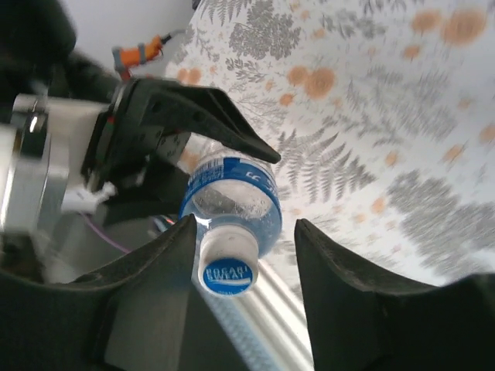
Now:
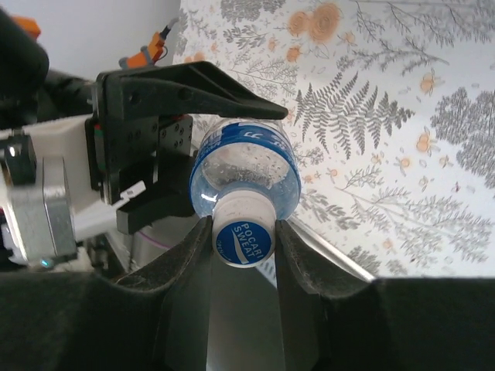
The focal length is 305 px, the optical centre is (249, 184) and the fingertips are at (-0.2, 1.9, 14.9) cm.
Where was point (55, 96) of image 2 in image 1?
[70, 74]
